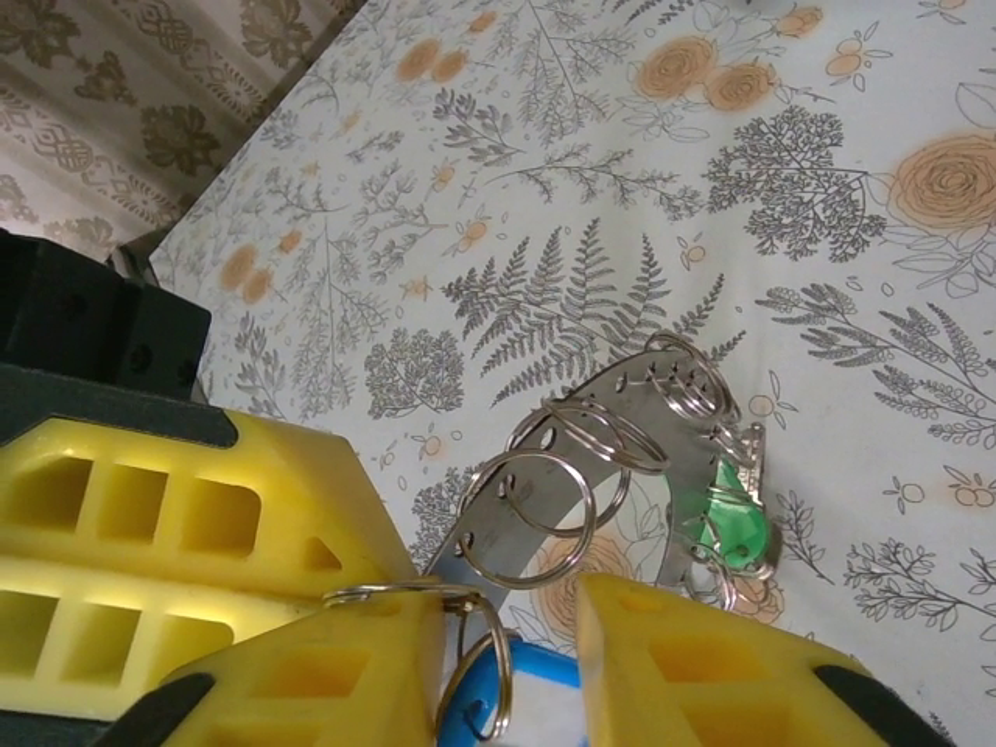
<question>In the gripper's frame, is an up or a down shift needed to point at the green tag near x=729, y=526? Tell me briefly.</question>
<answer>It's down.</answer>
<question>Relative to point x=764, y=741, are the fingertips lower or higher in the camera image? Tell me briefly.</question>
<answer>The fingertips are higher in the camera image.</answer>
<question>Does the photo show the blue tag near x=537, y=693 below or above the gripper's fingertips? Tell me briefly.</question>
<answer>In the photo, the blue tag near x=537, y=693 is below the gripper's fingertips.</answer>
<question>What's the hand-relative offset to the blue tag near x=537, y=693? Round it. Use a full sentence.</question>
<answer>Your fingertips get to the blue tag near x=537, y=693 if you move the hand 1 cm to the right, 12 cm down and 8 cm forward.</answer>
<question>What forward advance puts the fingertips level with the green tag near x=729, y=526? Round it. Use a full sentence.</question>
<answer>The forward distance from the fingertips along the approach axis to the green tag near x=729, y=526 is 8 cm.</answer>
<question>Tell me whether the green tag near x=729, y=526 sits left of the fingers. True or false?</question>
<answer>false</answer>
